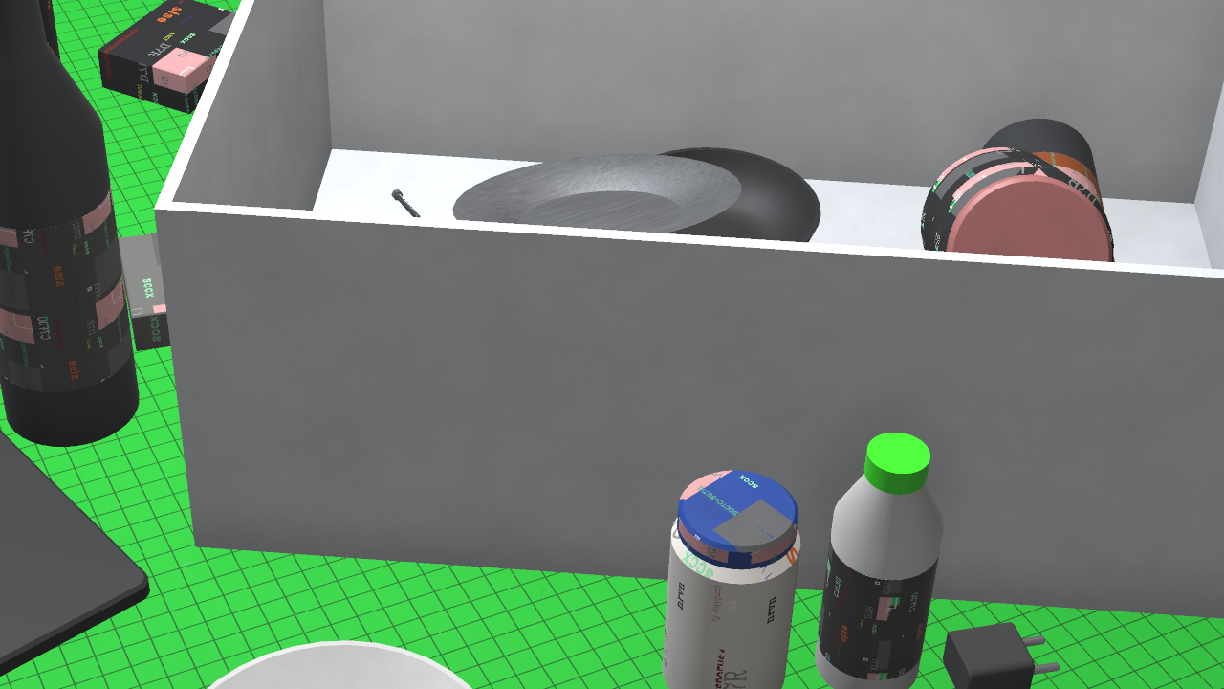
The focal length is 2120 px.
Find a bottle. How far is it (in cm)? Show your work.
Pixel: (880, 570)
Edge pixels: (828, 555), (935, 570)
Apparent span = sqrt((935 - 828)^2 + (570 - 555)^2) = 108 px
Physical span: about 5.2 cm
Distance = focal length * physical span / apparent span = 2120 * 5.2 / 108 = 102.1 cm
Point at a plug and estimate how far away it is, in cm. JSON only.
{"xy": [992, 657], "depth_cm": 106.2}
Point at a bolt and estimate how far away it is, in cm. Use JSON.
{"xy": [404, 203], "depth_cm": 139.2}
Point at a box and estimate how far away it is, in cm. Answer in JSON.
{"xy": [166, 54], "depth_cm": 148.5}
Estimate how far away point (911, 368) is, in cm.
103.4
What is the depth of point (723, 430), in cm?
106.6
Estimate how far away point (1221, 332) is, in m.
1.009
